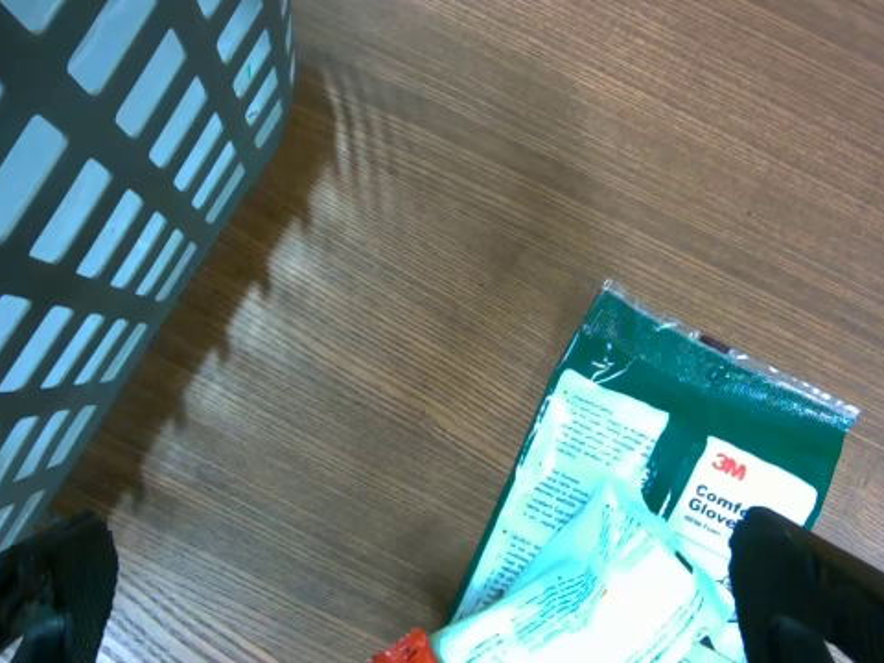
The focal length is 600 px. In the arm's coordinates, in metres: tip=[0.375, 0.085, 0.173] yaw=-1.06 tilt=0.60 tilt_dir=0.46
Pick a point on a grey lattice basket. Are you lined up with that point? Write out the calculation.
Grey lattice basket: at (59, 126)
Spot straight below the gripper: (410, 460)
Error right in the picture ~ -0.074 m
Error up in the picture ~ 0.077 m
Picture right, in the arm's axes = (cos(yaw), sin(yaw)) = (cos(-1.06), sin(-1.06)) = (0.489, -0.872)
Picture up, in the arm's axes = (-sin(yaw), cos(yaw)) = (0.872, 0.489)
Move = error right * picture right + error up * picture up = -0.074 * (0.489, -0.872) + 0.077 * (0.872, 0.489) = (0.031, 0.102) m
Goal = tip + move = (0.375, 0.085) + (0.031, 0.102) = (0.406, 0.187) m
Length of the move = sqrt(0.031**2 + 0.102**2) = 0.107 m
Lined up (within 0.02 m)? 0.107 >= 0.02, so no
